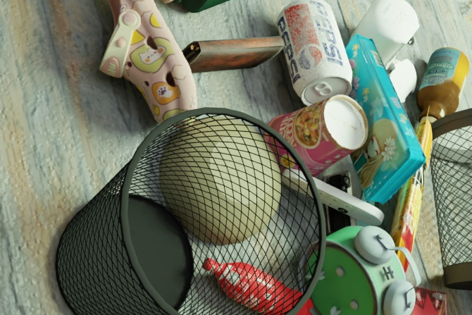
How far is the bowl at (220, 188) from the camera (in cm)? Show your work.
Edges: (220, 115), (220, 245)
True span ≈ 14.8 cm
Span in the image = 245 - 115 = 130 px
Focal length ≈ 650 px
Distance = focal length × true span / span in the image = 650 × 14.8 / 130 = 74.0 cm
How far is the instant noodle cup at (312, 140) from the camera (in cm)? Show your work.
Edges: (294, 148), (359, 104)
True span ≈ 9.8 cm
Span in the image = √((359 - 294)² + (148 - 104)²) = 78 px
Distance = focal length × true span / span in the image = 650 × 9.8 / 78 = 81.7 cm
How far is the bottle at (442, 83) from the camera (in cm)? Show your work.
Edges: (452, 47), (431, 116)
True span ≈ 11.5 cm
Span in the image = √((452 - 431)² + (116 - 47)²) = 72 px
Distance = focal length × true span / span in the image = 650 × 11.5 / 72 = 103.8 cm
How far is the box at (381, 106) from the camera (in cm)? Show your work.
Edges: (353, 35), (397, 190)
True span ≈ 20.9 cm
Span in the image = √((397 - 353)² + (190 - 35)²) = 161 px
Distance = focal length × true span / span in the image = 650 × 20.9 / 161 = 84.4 cm
